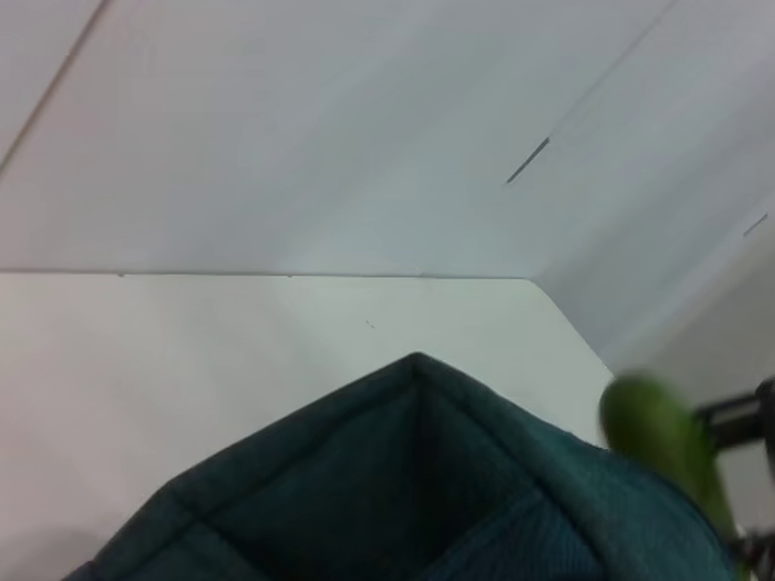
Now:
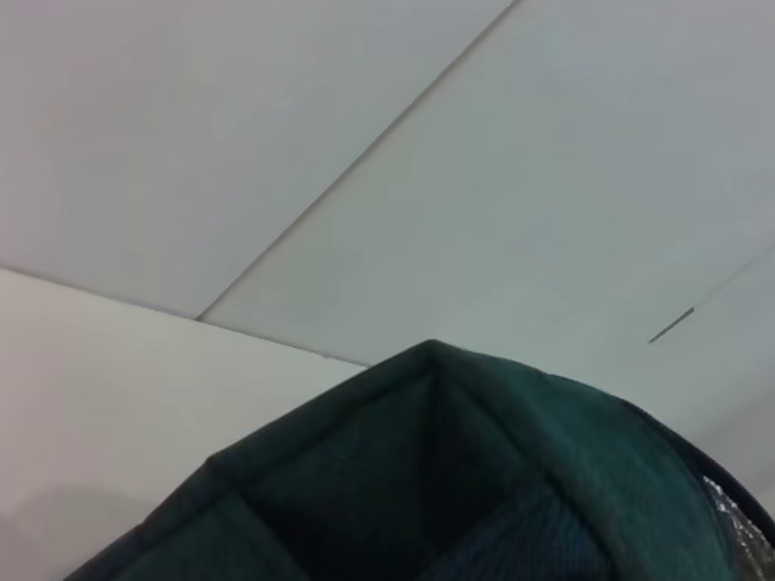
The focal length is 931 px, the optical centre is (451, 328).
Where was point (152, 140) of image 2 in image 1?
out of view
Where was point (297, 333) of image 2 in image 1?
[77, 258]
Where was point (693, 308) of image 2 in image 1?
[546, 140]
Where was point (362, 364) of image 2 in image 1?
[173, 272]
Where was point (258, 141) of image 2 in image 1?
out of view
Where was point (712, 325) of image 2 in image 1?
[572, 152]
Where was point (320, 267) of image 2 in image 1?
[74, 184]
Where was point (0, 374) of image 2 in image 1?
out of view
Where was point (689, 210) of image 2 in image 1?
[515, 39]
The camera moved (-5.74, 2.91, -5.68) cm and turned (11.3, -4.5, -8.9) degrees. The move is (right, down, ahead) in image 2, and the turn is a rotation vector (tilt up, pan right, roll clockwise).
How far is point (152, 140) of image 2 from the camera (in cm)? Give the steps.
In image 1: out of view, so can't triangulate
Depth ≈ 36.9 cm
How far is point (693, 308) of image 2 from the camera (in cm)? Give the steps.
In image 1: (546, 140)
Lens distortion: small
Corrected for the turn = (546, 140) rotated by (-11.3, 4.5, 8.9) degrees = (632, 347)
Disparity in x = 632 − 693 = -61 px
Pixels from centre = 632 − 451 = 181 px
Depth = (focal length × move right − pixels from centre × move ahead) / disparity = (931 × (-5.74) − 181 × (-5.68)) / (-61) = (-5343.94 − (-1028.08)) / (-61) = -4315.86 / (-61) = 70.8 cm
